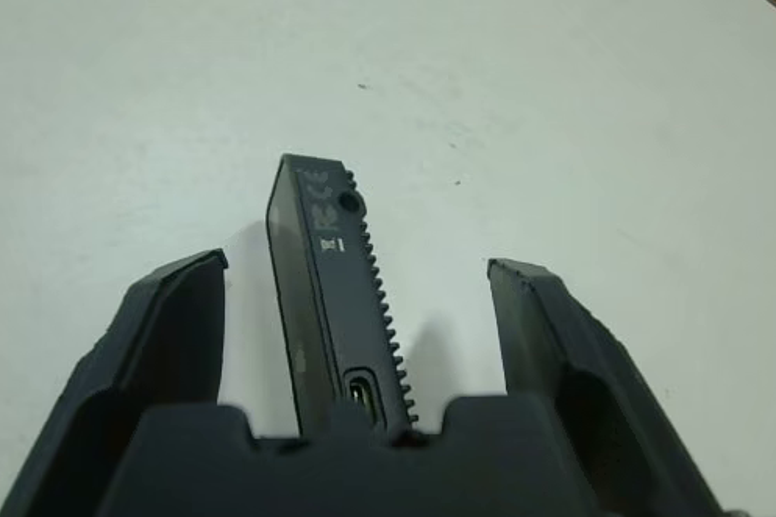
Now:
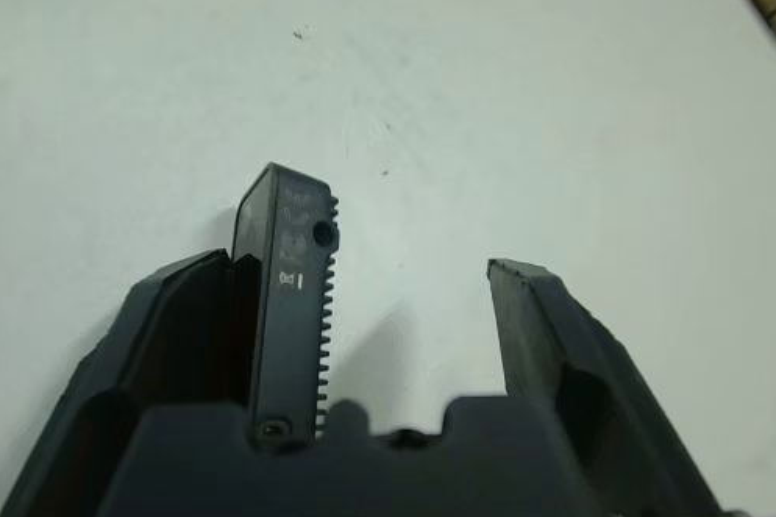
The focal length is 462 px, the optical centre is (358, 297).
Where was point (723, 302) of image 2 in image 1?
out of view
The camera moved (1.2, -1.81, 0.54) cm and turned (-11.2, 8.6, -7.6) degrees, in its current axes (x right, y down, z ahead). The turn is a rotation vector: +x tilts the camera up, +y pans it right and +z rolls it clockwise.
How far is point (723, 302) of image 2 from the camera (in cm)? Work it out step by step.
Match in image 1: out of view, so can't triangulate
Depth by eye ≈ 17.9 cm
